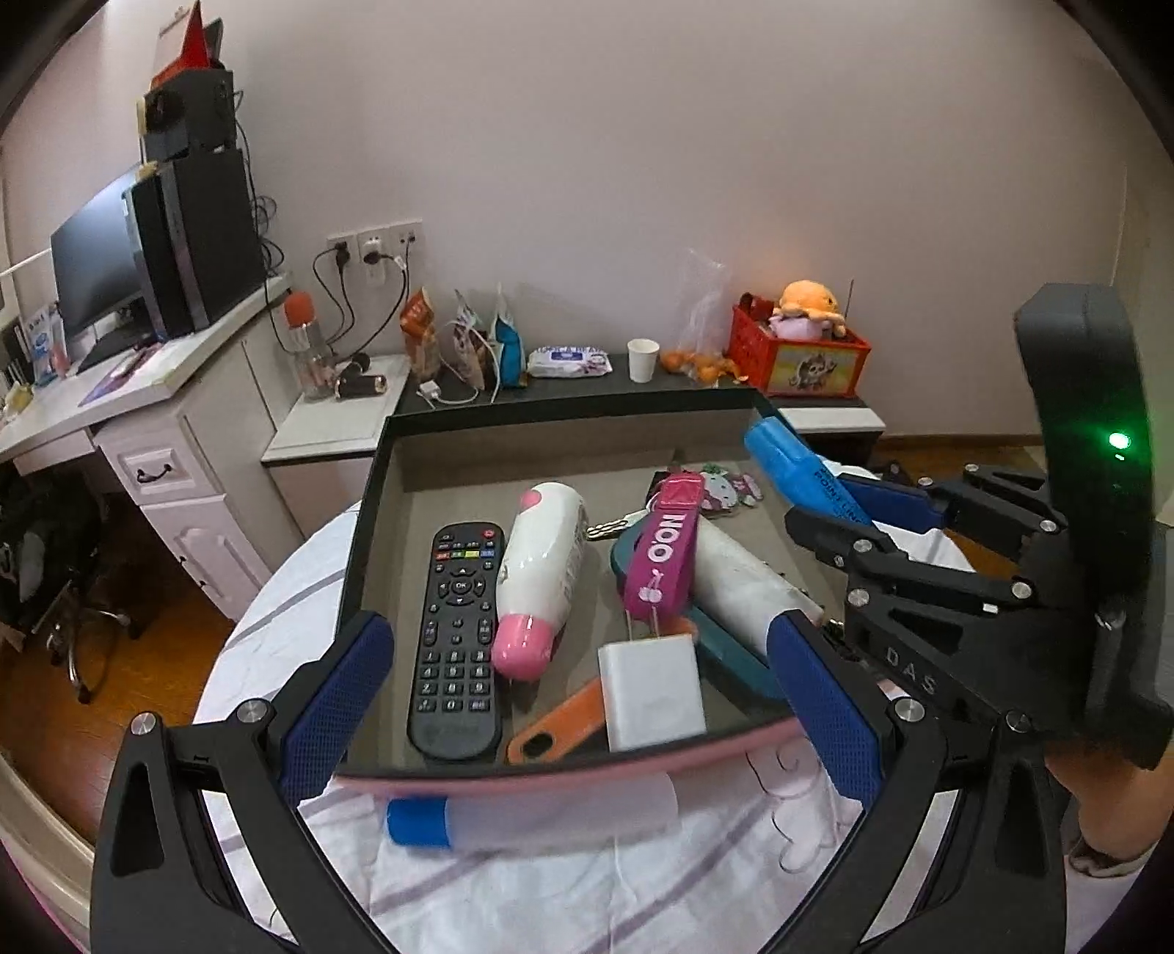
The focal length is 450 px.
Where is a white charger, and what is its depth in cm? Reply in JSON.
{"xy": [651, 694], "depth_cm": 16.9}
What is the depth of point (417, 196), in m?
0.824
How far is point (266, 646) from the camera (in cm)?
21.7
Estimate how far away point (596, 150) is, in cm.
79.2
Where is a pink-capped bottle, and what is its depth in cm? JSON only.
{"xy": [540, 580], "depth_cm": 21.2}
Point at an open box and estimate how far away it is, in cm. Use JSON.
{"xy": [514, 434], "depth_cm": 31.5}
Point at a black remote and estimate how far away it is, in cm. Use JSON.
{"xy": [457, 632], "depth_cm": 21.8}
